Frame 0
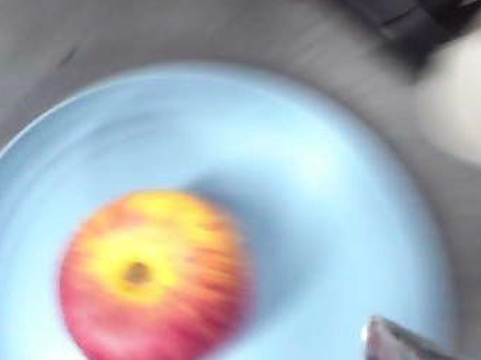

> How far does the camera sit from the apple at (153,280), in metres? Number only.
0.206
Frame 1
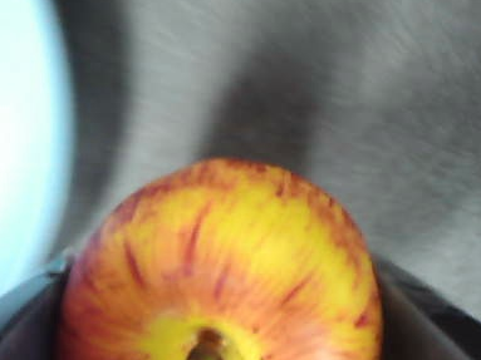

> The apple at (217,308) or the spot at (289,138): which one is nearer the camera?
apple at (217,308)
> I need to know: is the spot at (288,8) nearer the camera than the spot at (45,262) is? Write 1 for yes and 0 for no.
1
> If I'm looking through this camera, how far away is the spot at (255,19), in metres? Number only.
0.166
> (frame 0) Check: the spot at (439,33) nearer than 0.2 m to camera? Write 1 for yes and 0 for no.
0
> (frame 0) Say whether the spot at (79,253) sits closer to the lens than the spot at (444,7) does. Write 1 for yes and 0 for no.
1
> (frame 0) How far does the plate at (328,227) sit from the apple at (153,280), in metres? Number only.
0.091
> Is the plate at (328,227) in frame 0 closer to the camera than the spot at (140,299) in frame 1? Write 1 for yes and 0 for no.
0
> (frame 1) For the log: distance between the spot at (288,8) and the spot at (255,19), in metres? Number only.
0.010
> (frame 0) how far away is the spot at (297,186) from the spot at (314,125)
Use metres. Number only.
0.026
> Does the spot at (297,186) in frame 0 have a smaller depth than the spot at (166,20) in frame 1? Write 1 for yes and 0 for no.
0
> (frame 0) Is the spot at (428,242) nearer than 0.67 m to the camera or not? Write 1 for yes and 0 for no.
1
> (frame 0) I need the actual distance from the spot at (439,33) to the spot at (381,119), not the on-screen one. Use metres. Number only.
0.040
